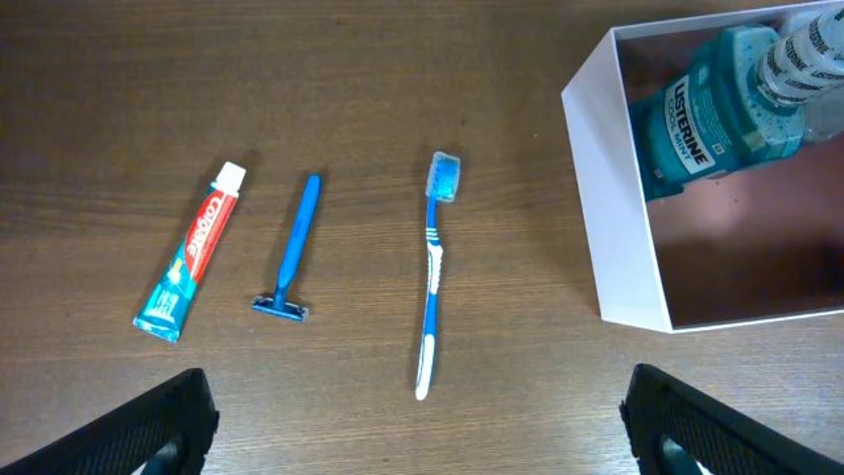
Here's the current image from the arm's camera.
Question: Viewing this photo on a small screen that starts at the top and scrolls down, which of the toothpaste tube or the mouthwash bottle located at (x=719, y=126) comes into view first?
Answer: The mouthwash bottle.

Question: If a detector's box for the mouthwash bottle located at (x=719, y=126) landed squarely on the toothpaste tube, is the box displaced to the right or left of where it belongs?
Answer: Left.

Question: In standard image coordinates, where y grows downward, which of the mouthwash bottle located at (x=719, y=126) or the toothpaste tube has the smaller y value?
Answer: The mouthwash bottle.

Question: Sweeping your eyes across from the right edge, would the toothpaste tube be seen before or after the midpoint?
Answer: After.

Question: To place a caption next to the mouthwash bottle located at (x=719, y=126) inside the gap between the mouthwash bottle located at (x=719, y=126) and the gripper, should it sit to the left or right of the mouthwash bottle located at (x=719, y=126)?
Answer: Left.

